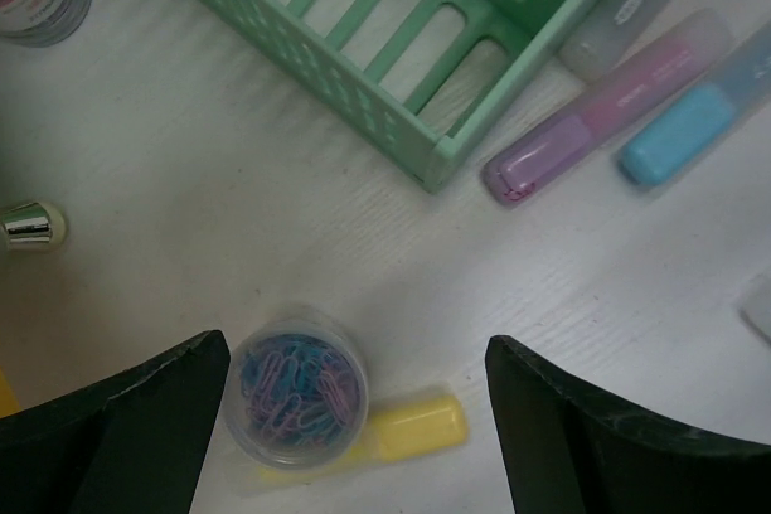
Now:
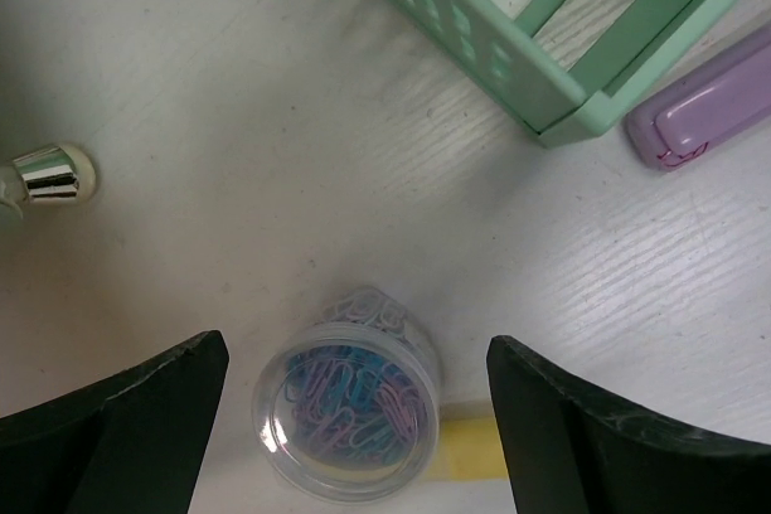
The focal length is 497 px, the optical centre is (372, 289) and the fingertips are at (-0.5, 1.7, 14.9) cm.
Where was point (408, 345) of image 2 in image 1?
[342, 338]
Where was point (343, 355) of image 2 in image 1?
[289, 353]
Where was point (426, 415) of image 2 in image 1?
[359, 397]
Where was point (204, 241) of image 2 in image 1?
[163, 278]
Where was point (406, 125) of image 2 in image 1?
[328, 180]
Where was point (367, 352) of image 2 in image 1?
[308, 345]
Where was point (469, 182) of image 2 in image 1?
[378, 221]
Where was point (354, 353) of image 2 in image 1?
[298, 349]
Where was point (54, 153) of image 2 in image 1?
[32, 206]
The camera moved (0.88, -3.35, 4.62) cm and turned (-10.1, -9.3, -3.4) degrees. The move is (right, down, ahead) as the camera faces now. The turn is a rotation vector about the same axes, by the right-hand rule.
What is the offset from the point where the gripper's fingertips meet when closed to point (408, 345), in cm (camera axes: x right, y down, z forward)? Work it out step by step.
Match in image 1: (342, 338)
Lens distortion: small
Corrected for the turn = (342, 338) rotated by (10.1, 9.3, 3.4) degrees = (423, 251)
Parallax in y = 251 - 345 = -94 px
Pixels from centre = 251 - 289 = -38 px
Depth = (focal length · move down - pixels from centre · move ahead) / parallax = (497 · (-3.35) - (-38) · 4.62) / (-94) = (-1664.95 - (-175.56)) / (-94) = -1489.39 / (-94) = 15.8 cm
Right of the camera = (x - centre x) · depth / focal length = (408 - 372) · 15.8 / 497 = 1.1 cm
Down from the camera = (y - centre y) · depth / focal length = (345 - 289) · 15.8 / 497 = 1.8 cm
Offset = (right, down, depth) - fingertips = (1.1, 1.8, 15.8) - (-0.5, 1.7, 14.9) = (1.6, 0.1, 0.9) cm
Between the fingers? yes
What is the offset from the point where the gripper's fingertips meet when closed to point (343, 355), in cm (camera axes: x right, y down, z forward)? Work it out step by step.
Match in image 1: (289, 353)
Lens distortion: small
Corrected for the turn = (289, 353) rotated by (10.1, 9.3, 3.4) degrees = (370, 262)
Parallax in y = 262 - 355 = -93 px
Pixels from centre = 262 - 289 = -27 px
Depth = (focal length · move down - pixels from centre · move ahead) / parallax = (497 · (-3.35) - (-27) · 4.62) / (-93) = (-1664.95 - (-124.74)) / (-93) = -1540.21 / (-93) = 16.6 cm
Right of the camera = (x - centre x) · depth / focal length = (343 - 372) · 16.6 / 497 = -1.0 cm
Down from the camera = (y - centre y) · depth / focal length = (355 - 289) · 16.6 / 497 = 2.2 cm
Offset = (right, down, depth) - fingertips = (-1.0, 2.2, 16.6) - (-0.5, 1.7, 14.9) = (-0.5, 0.5, 1.7) cm
Between the fingers? maybe
